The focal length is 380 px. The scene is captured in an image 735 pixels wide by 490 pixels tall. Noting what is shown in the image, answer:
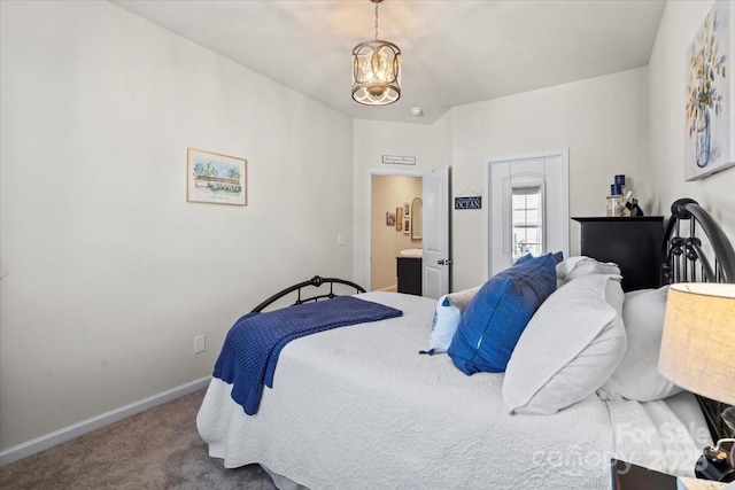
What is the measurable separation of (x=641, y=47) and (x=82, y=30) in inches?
153

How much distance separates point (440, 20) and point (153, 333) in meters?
2.93

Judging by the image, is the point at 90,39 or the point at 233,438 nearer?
the point at 233,438

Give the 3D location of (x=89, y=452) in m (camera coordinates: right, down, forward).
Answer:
(-1.54, 1.15, 2.11)

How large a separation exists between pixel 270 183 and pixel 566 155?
2.83 metres

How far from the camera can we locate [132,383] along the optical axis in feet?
8.44

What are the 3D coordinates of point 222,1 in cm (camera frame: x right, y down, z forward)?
(-91, -153, 239)

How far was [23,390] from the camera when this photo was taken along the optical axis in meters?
2.08

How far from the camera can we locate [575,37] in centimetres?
279

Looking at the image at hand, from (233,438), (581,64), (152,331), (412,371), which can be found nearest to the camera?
(412,371)

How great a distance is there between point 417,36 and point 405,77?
0.73 meters

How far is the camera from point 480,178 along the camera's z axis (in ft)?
13.6

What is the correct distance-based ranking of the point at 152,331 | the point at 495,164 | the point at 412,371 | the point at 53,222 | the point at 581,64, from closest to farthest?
the point at 412,371, the point at 53,222, the point at 152,331, the point at 581,64, the point at 495,164

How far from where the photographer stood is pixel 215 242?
309cm

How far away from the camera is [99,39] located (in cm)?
237

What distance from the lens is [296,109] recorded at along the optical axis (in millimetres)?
3836

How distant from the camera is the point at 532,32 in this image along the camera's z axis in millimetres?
2725

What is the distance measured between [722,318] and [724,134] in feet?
3.08

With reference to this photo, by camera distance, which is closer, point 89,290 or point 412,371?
point 412,371

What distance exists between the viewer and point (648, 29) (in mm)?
2666

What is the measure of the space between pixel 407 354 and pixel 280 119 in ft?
9.29

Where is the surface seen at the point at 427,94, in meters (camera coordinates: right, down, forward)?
(0.62, -1.54, 3.89)
